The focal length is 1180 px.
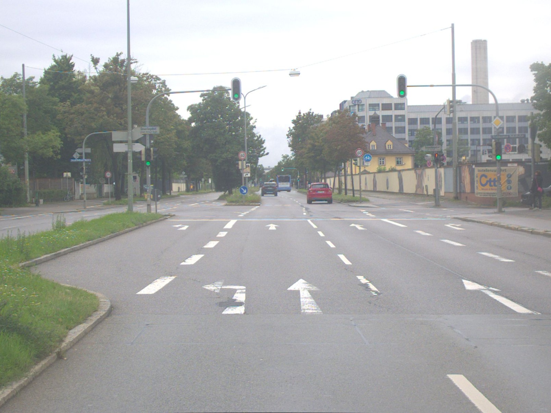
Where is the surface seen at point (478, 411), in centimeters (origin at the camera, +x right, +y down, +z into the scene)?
(137, 138, 802)

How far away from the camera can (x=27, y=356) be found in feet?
29.9

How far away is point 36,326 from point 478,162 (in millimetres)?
62483

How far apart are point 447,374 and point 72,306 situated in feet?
15.6

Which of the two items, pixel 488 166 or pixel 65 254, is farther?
pixel 488 166

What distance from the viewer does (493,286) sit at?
1789cm

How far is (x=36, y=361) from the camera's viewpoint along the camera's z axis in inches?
359

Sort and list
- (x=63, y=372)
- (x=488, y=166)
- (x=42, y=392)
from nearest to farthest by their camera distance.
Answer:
(x=42, y=392) < (x=63, y=372) < (x=488, y=166)

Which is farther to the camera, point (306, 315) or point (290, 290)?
point (290, 290)

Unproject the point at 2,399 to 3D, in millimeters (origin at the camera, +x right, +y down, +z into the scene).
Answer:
(-1811, 1269, 7807)

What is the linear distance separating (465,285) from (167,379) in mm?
9257

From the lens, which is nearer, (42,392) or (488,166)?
(42,392)

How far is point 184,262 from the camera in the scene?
75.2 feet

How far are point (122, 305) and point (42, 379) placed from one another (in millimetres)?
5510

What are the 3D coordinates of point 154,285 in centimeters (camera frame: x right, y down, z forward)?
(-183, 118, 1776)

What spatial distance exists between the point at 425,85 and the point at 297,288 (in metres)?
36.7

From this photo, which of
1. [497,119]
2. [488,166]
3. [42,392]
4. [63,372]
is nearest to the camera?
[42,392]

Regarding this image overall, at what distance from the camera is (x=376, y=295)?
53.5 ft

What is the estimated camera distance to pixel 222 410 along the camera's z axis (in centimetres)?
803

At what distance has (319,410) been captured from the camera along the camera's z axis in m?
8.04

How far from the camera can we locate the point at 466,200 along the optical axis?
243ft

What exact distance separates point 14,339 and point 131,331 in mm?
2974

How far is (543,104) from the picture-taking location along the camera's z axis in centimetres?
5529
